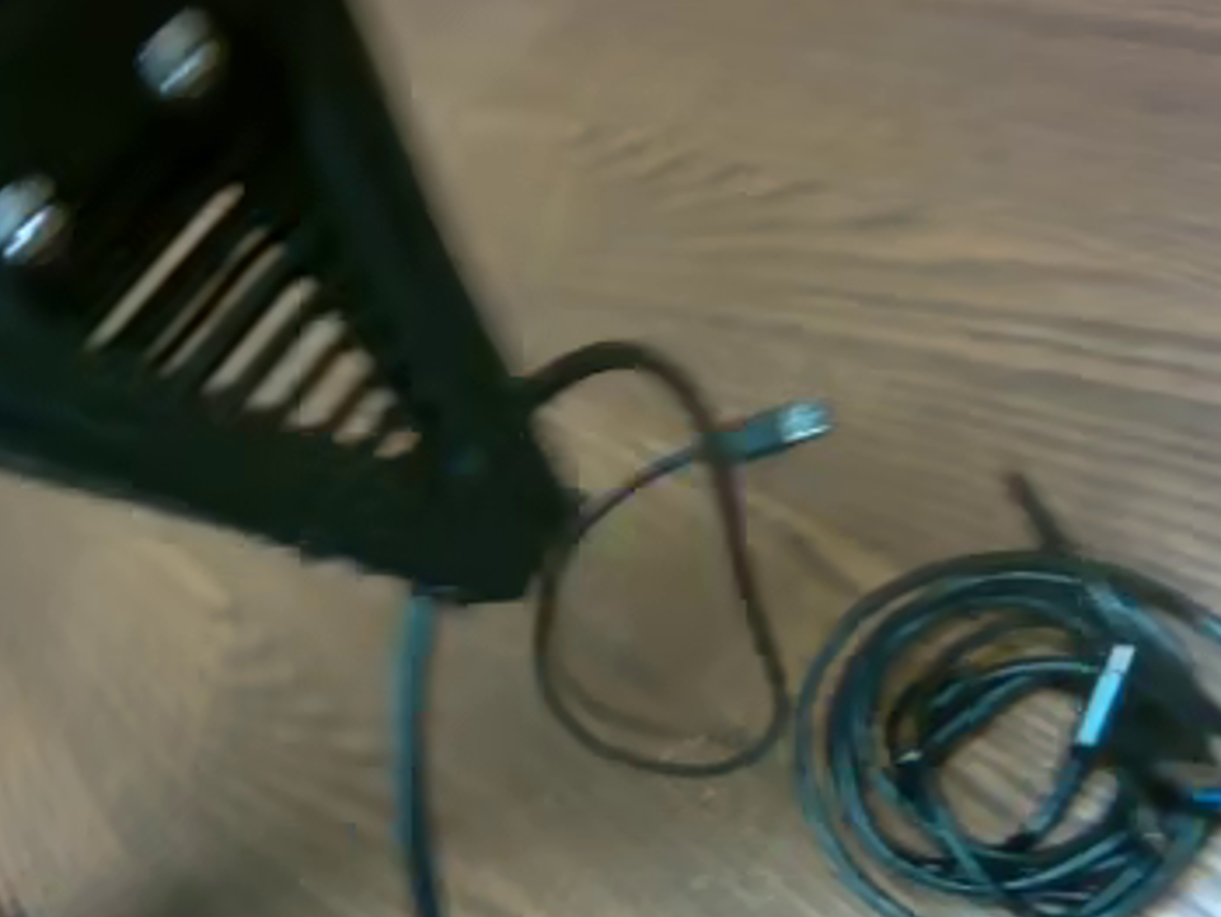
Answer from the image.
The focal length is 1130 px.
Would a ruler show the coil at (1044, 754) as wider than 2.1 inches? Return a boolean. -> true
